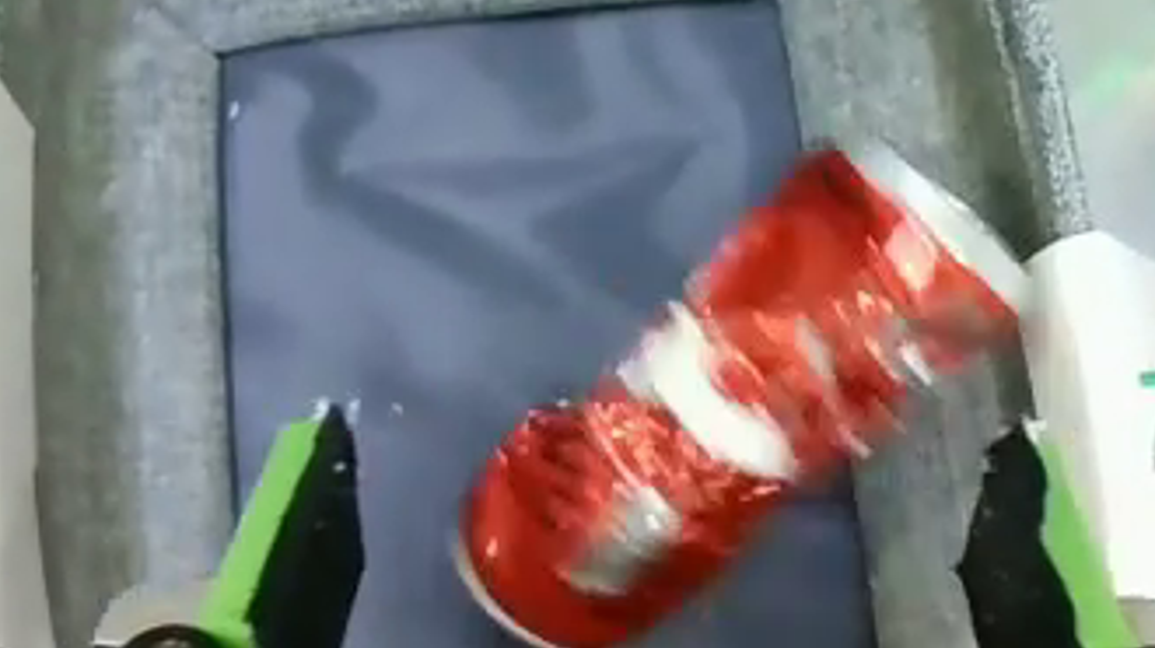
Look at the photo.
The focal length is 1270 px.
How wide does the crushed red can seen at [862, 281] measure? Answer in a sentence.
=> It measures about 4.5 centimetres.
